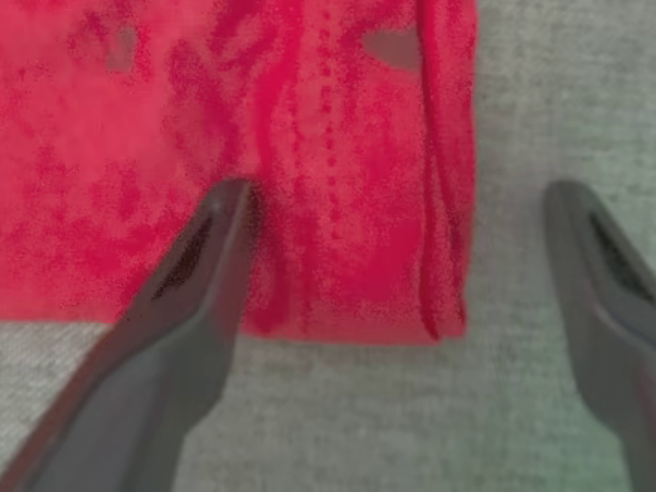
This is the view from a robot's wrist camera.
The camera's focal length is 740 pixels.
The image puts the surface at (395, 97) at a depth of 9.6 centimeters.
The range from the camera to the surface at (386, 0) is 9.5 centimeters.
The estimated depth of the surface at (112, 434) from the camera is 7.2 centimeters.
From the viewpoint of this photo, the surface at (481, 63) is 9.8 centimeters away.
